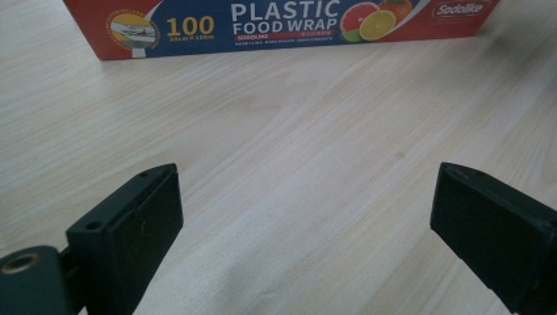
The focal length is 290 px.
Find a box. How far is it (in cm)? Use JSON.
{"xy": [283, 22], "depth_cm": 22.9}
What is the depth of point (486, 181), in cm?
7.8
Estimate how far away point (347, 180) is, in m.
0.19
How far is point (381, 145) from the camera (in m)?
0.20
